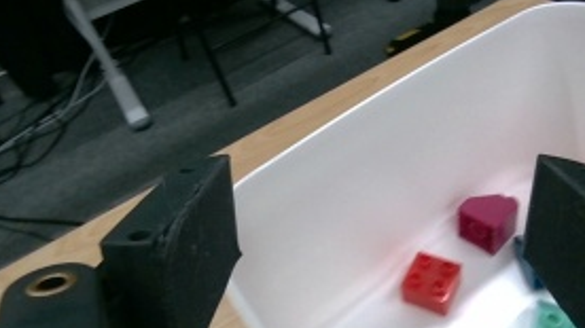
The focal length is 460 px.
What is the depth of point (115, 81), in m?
1.783
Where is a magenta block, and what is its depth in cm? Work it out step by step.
Location: (488, 210)
Edge pixels: (488, 195), (488, 252)
Apparent span = 252 - 195 = 57 px
Actual span: about 4.1 cm
Distance = focal length * actual span / apparent span = 460 * 4.1 / 57 = 33.1 cm
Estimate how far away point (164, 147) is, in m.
1.571
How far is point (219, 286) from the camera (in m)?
0.096
